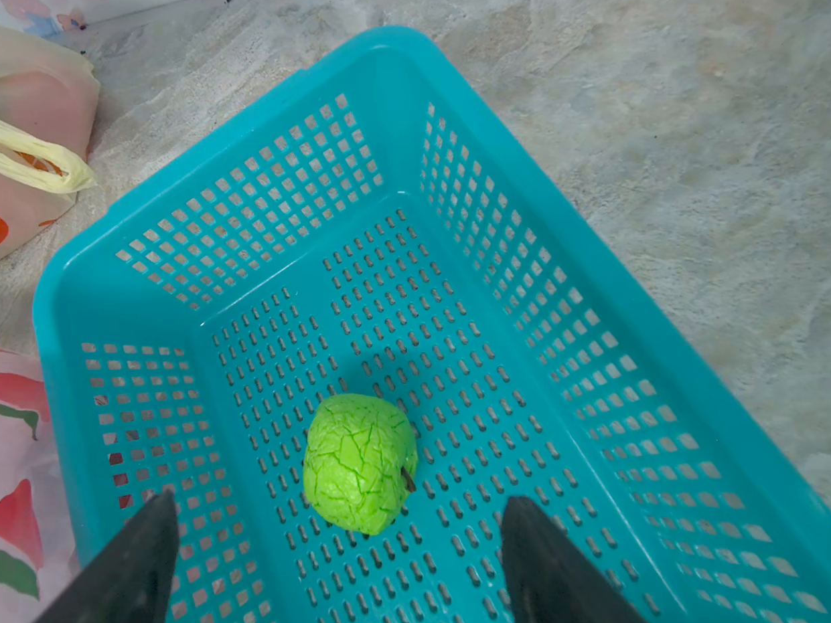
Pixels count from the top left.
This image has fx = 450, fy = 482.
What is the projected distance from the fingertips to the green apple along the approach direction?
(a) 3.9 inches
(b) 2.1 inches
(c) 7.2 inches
a
